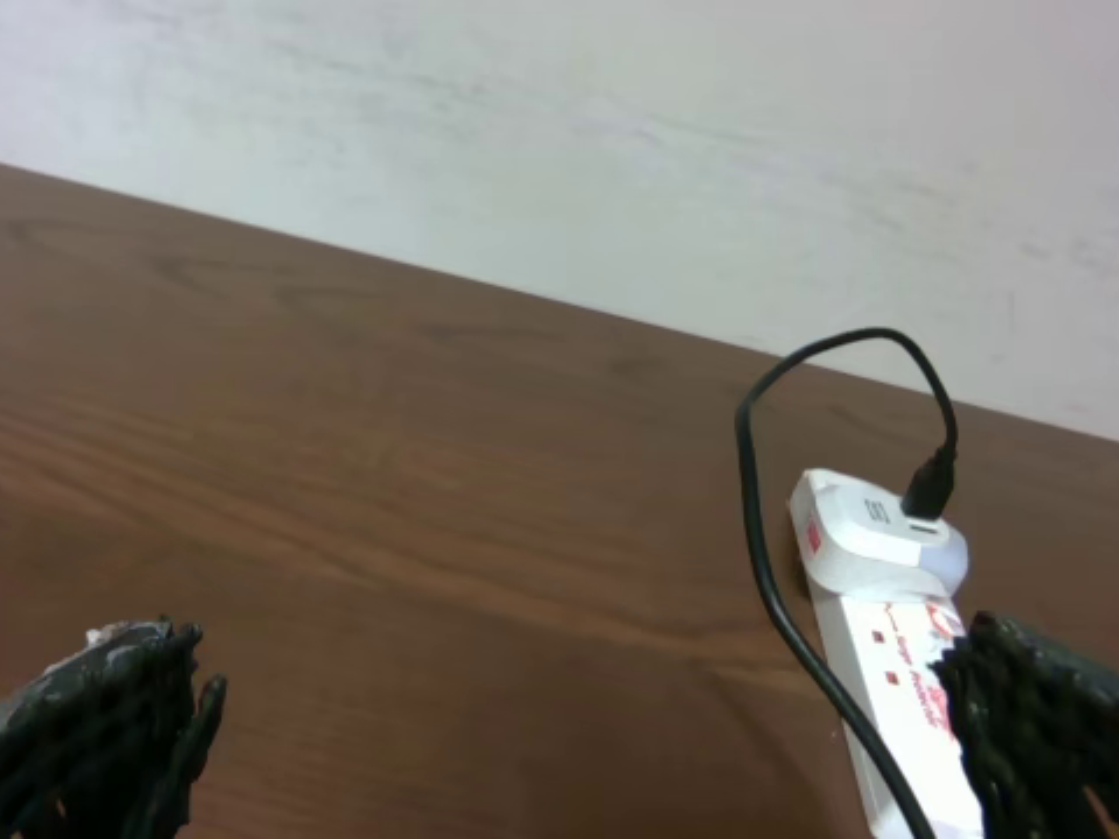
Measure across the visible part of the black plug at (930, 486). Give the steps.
Physical size ≈ 3.4 cm
Edge pixels: (917, 517), (947, 449)
Size in the image = √((947 − 917)² + (517 − 449)²) = 74 px
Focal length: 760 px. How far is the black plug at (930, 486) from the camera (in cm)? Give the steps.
Depth = focal length × physical size ÷ size in the image = 760 × 3.4 ÷ 74 = 34.9 cm
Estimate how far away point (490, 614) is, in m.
0.315
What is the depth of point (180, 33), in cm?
55.3
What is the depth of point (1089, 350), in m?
0.600
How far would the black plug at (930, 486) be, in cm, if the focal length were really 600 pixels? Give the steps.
Depth = focal length × physical size ÷ size in the image = 600 × 3.4 ÷ 74 = 27.6 cm
